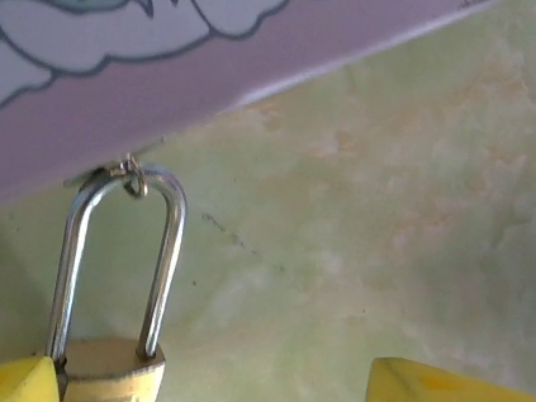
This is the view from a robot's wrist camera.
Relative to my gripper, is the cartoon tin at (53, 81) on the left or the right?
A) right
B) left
B)
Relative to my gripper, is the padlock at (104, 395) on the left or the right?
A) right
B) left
B)
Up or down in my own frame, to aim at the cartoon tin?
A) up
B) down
A)
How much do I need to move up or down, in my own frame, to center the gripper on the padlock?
down by 0.8 inches
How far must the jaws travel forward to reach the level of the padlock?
0.2 inches
